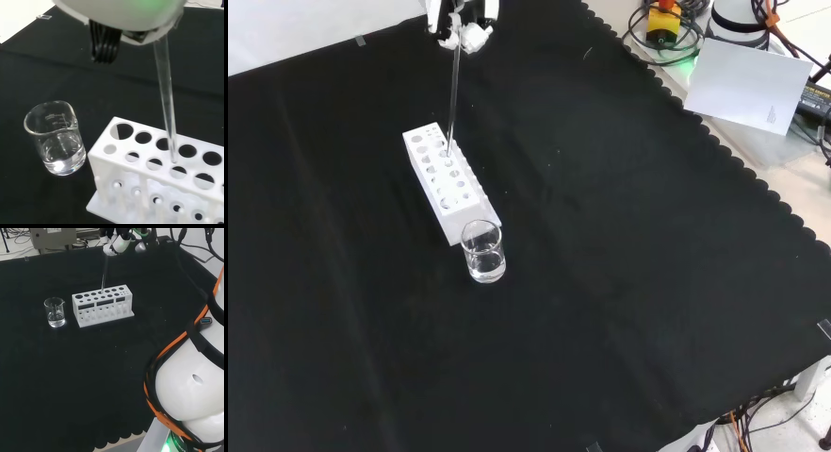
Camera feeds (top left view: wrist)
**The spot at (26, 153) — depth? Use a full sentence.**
The spot at (26, 153) has a depth from the camera of 19in.

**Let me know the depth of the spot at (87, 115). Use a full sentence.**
The depth of the spot at (87, 115) is 21in.

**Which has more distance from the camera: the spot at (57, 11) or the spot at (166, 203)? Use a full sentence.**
Between the spot at (57, 11) and the spot at (166, 203), the one that lies farther from the camera is the spot at (57, 11).

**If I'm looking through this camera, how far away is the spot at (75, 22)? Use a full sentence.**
From the viewpoint of this photo, the spot at (75, 22) is 32in away.

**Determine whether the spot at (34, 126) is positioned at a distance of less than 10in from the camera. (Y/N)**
N

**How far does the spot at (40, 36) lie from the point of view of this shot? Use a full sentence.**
As far as I can tell, the spot at (40, 36) is 31in from the camera.

